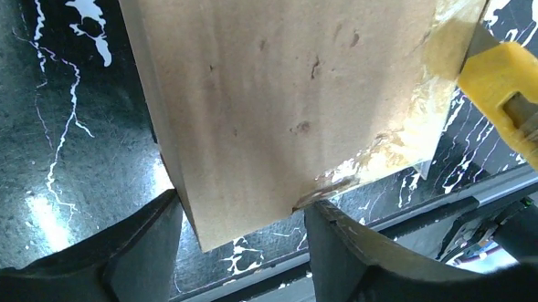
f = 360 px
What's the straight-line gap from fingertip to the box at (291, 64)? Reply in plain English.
The straight-line distance between the gripper tips and the box at (291, 64) is 0.07m.

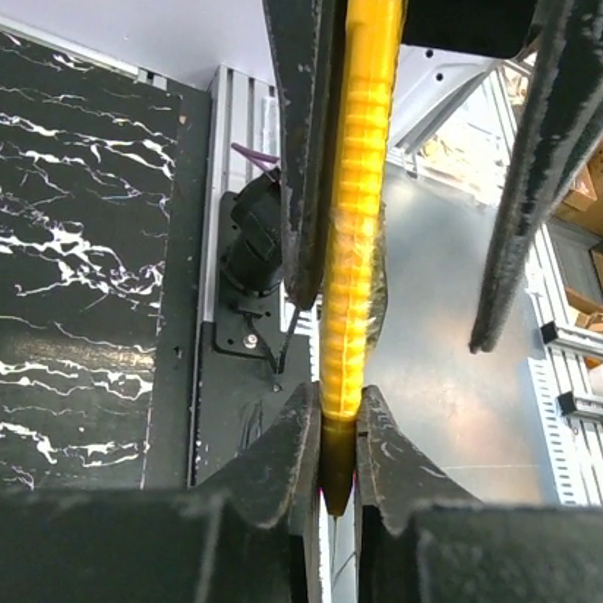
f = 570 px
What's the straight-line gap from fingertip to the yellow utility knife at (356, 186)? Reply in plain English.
The straight-line distance between the gripper tips and the yellow utility knife at (356, 186) is 0.06m.

